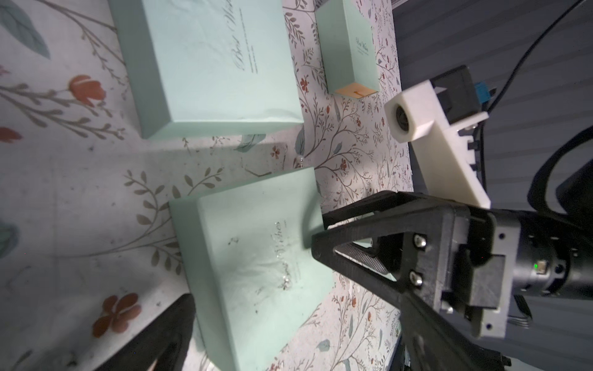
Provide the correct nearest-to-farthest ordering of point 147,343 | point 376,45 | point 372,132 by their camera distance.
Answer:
point 147,343 < point 372,132 < point 376,45

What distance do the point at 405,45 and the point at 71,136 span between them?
2.445 ft

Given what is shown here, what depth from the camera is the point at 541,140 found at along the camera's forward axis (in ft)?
1.499

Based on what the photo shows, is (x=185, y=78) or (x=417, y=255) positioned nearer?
(x=185, y=78)

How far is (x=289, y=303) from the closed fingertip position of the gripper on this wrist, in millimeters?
36

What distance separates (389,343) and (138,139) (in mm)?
435

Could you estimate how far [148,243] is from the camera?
0.105 metres

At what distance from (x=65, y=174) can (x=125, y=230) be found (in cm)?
3.1

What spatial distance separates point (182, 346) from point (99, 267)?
4.8 centimetres

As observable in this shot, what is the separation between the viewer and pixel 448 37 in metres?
0.535

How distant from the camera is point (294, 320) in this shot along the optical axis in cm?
12.9

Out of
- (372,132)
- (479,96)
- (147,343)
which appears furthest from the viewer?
(372,132)

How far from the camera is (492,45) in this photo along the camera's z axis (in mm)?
488

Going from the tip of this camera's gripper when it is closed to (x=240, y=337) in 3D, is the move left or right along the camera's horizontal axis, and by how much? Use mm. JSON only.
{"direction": "left", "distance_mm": 27}

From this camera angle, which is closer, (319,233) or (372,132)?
(319,233)

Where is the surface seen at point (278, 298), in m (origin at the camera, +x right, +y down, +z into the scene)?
(-0.010, 0.062, 0.121)

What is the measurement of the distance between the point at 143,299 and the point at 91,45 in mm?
113

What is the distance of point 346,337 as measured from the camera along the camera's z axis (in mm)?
246

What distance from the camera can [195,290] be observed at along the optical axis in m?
0.112

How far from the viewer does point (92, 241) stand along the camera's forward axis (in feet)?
0.292

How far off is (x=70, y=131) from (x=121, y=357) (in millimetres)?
85

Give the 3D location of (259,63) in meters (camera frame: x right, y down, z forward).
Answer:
(-0.022, -0.068, 0.124)

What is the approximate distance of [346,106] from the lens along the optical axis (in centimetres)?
29.6

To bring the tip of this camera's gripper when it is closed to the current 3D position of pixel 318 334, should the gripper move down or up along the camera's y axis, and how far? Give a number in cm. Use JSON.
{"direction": "down", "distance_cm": 8.8}

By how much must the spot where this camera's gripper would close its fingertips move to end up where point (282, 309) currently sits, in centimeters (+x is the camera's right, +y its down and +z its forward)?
(-0.8, 1.8, 2.7)

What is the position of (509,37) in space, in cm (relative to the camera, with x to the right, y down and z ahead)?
(48.3, -31.3, 47.0)
